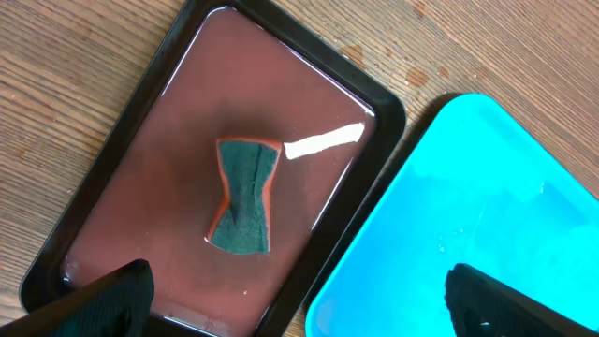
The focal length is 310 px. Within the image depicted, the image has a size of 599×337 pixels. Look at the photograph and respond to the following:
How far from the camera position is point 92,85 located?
0.229 m

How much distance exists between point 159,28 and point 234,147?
0.110 m

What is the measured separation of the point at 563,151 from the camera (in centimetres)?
35.1

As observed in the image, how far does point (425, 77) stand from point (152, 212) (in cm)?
27.8

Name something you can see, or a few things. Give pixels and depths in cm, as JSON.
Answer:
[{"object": "small red tray", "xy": [113, 225], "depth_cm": 24.4}, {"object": "sponge", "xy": [245, 196], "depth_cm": 24.1}]

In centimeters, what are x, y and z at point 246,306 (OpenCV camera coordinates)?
(-5.1, 12.8, 28.4)

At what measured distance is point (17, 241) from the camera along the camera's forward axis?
0.232 m

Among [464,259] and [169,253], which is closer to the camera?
[169,253]

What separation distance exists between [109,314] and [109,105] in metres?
0.207

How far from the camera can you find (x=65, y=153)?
231mm

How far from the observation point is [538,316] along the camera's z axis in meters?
0.062

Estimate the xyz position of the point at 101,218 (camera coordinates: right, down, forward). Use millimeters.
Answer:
(-160, 39, 241)

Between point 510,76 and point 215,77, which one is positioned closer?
point 215,77

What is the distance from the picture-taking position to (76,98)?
0.747 ft

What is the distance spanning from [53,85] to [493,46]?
39.6 centimetres

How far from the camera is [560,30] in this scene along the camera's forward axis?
0.326m

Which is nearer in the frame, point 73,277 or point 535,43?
point 73,277

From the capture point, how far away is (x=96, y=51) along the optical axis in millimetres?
226
